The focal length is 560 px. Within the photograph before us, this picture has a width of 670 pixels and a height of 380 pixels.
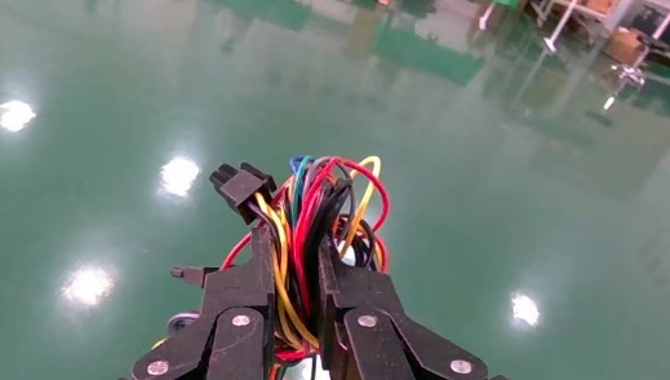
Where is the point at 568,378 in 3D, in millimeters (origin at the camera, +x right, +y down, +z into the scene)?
(787, 643, 1986)

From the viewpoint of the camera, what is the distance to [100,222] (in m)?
1.729

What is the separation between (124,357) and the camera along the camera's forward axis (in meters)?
1.343

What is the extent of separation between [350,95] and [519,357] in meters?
2.009

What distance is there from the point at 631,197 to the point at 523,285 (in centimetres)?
176.2

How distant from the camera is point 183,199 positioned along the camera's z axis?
2008mm

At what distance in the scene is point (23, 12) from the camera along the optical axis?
2868 mm

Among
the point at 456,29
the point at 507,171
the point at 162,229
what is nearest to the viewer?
the point at 162,229

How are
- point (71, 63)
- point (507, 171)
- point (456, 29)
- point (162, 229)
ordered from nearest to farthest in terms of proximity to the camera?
point (162, 229)
point (71, 63)
point (507, 171)
point (456, 29)

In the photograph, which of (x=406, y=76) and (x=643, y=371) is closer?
(x=643, y=371)

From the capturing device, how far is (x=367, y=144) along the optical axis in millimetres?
3014

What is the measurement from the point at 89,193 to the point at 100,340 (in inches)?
25.70

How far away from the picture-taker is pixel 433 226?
2.521 metres

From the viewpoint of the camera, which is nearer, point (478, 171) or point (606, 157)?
point (478, 171)

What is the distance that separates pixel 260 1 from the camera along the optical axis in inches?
181.03

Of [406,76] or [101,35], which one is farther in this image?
[406,76]

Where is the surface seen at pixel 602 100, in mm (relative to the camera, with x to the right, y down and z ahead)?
(2446, -813, 5718)

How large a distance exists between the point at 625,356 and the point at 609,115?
11.730ft

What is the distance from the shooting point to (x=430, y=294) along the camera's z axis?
209.1 centimetres

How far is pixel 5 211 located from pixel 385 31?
13.327 ft

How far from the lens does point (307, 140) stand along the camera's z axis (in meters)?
2.797

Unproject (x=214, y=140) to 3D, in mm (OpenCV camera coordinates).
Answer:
(-532, -218, 2461)

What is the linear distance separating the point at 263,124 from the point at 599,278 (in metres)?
1.694
